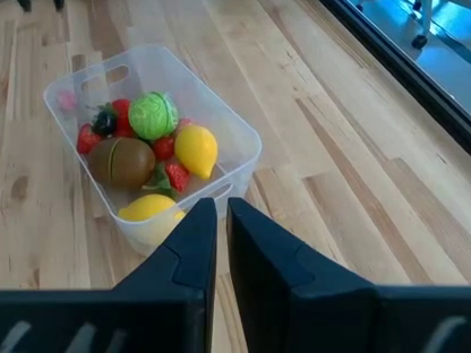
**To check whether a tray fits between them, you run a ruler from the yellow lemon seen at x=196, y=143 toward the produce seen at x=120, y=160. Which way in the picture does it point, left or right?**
left

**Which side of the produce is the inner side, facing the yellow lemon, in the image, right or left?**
right

